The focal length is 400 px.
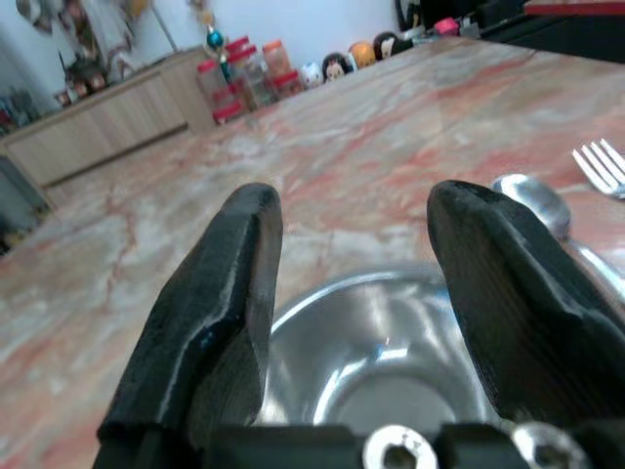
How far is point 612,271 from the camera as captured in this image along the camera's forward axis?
0.191 metres

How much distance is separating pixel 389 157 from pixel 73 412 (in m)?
0.341

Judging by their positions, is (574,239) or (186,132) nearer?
(574,239)

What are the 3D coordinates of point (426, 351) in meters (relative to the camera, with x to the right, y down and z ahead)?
(0.053, 0.056, 0.180)

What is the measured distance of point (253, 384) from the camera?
0.219ft

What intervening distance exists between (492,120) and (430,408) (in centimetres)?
31.5

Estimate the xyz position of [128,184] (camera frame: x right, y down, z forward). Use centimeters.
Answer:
(-34.8, -8.4, 75.0)

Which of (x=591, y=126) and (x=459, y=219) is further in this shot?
(x=591, y=126)

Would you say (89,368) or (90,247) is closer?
(89,368)

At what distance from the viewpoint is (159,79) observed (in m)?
1.109

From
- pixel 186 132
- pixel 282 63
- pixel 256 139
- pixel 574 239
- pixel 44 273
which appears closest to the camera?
pixel 574 239

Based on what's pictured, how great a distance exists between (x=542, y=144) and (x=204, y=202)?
373 mm

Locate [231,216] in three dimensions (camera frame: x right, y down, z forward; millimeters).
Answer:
(-15, -2, 74)

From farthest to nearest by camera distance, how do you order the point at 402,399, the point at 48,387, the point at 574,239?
the point at 48,387
the point at 574,239
the point at 402,399

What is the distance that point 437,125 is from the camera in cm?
43.3

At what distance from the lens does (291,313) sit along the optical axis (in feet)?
0.626

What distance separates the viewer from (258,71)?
140.0 centimetres

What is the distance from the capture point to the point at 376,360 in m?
0.191

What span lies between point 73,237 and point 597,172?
647 millimetres

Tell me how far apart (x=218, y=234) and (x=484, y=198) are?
5.1cm

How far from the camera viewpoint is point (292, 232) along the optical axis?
13.82 inches

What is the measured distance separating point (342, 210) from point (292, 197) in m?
0.082

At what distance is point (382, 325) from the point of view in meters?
0.191
